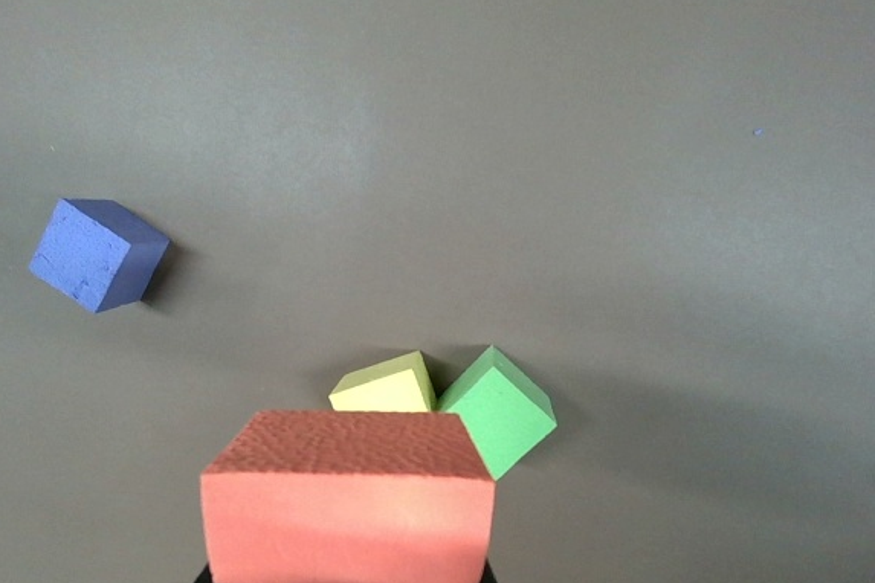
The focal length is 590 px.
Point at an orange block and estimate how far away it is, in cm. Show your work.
Location: (347, 519)
Edge pixels: (209, 563), (483, 563)
Apparent span = 483 − 209 = 274 px
True span ≈ 5.6 cm
Depth = focal length × true span ÷ apparent span = 590 × 5.6 ÷ 274 = 12.1 cm
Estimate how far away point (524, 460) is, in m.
0.471
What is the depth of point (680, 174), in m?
0.409
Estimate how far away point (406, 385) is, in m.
0.409
